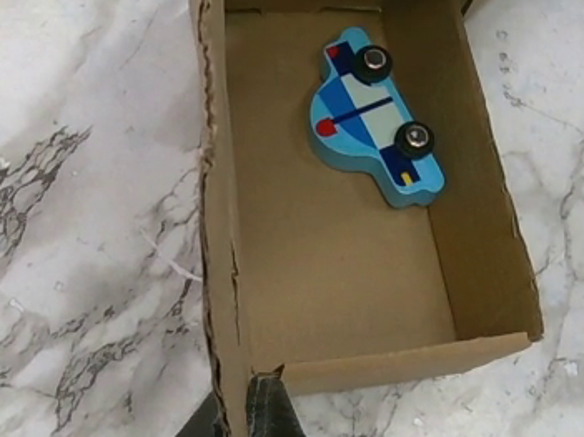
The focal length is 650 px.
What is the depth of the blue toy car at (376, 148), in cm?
28.4
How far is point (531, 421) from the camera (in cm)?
27.9
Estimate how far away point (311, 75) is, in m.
0.288
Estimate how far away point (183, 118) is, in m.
0.280
